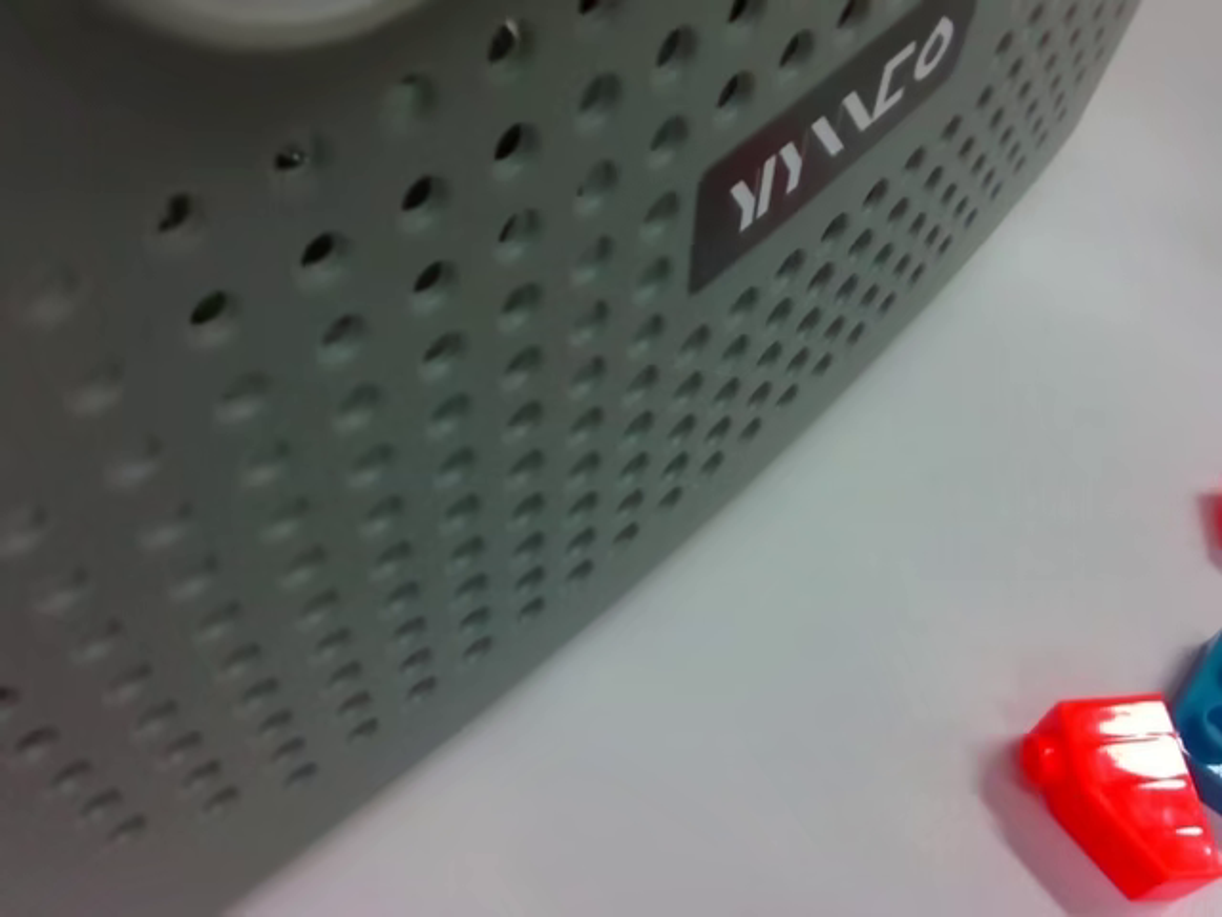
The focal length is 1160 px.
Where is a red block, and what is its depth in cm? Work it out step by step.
Location: (1125, 791)
Edges: (1058, 823), (1190, 773)
Apparent span = √((1190 - 1058)² + (823 - 773)²) = 141 px
True span ≈ 2.3 cm
Distance = focal length · true span / apparent span = 1160 · 2.3 / 141 = 18.9 cm
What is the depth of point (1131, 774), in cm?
19.7
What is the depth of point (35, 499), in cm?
9.2
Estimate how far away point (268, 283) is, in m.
0.094
